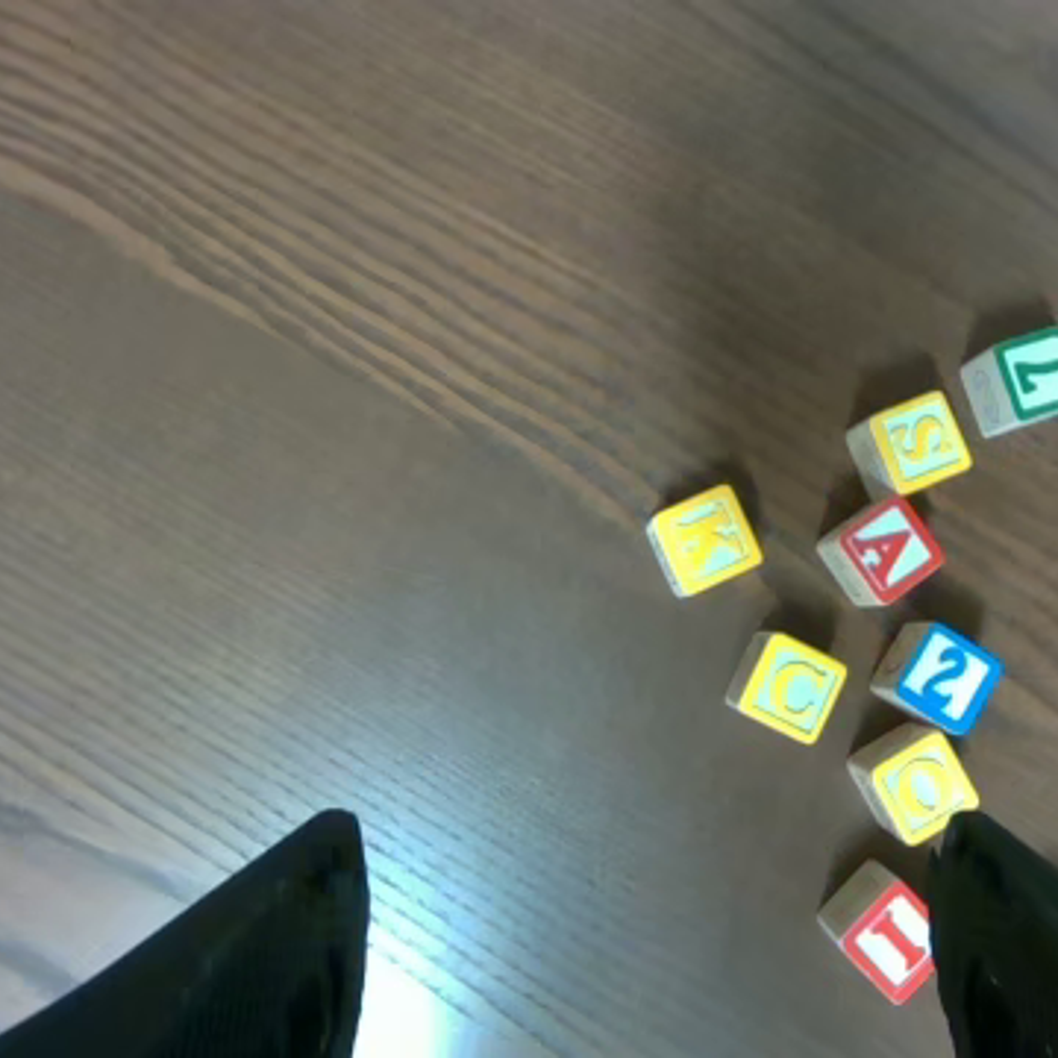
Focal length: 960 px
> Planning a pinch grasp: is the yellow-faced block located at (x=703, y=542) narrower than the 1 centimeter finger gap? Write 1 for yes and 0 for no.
0
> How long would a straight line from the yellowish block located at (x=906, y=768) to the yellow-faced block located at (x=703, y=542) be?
10.4 centimeters.
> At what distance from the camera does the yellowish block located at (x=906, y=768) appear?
32.7 centimeters.
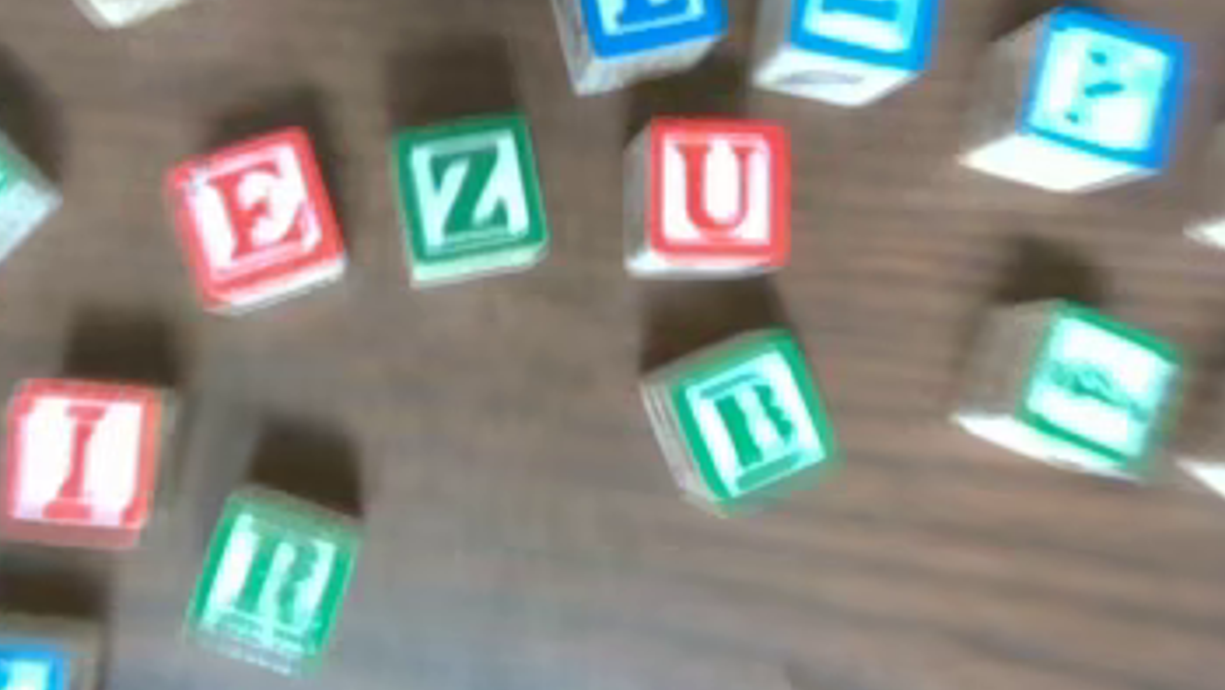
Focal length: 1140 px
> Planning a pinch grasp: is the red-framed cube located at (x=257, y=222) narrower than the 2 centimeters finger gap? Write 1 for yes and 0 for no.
0
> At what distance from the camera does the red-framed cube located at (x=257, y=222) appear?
24.2 centimeters.
